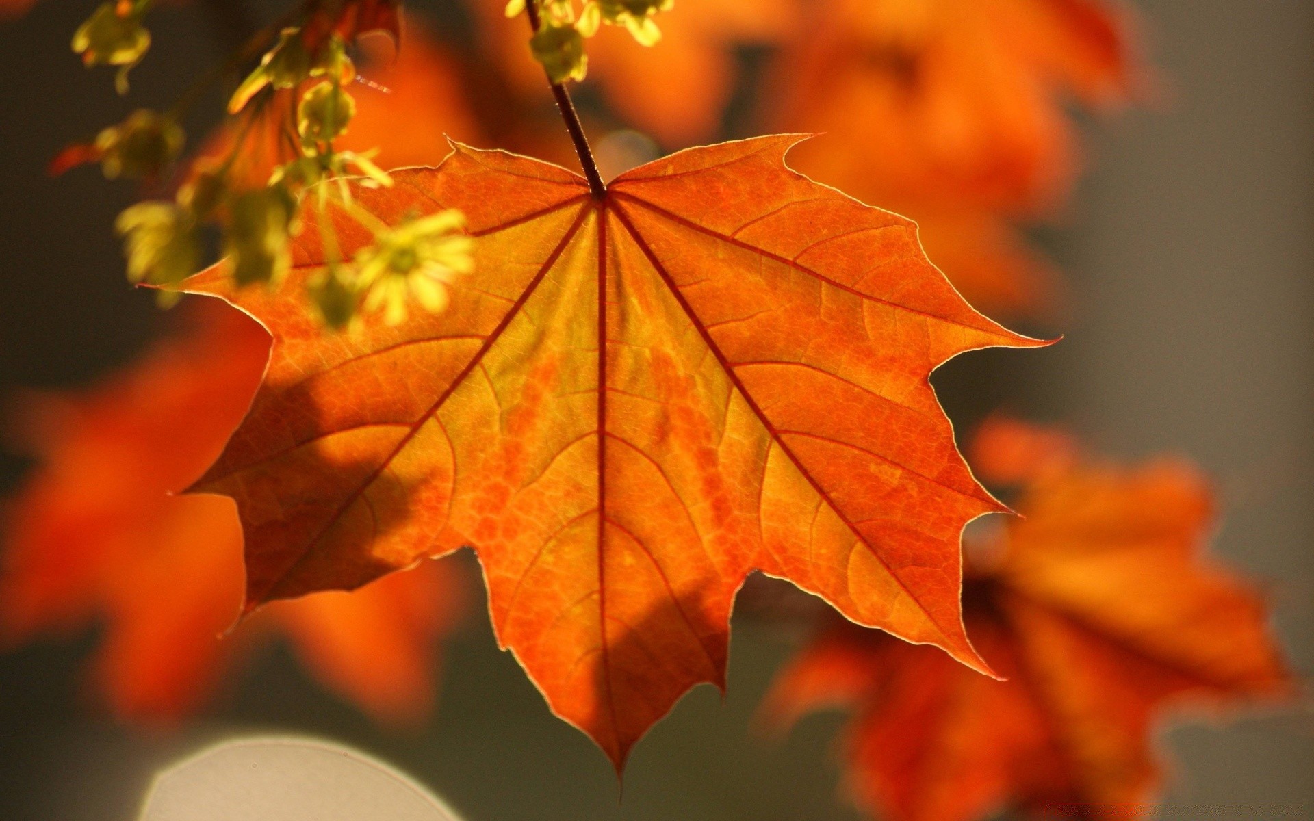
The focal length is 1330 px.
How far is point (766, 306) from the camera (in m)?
0.159
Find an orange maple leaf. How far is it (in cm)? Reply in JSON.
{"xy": [625, 419], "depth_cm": 16.3}
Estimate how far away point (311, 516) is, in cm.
15.0
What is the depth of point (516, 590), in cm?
16.3
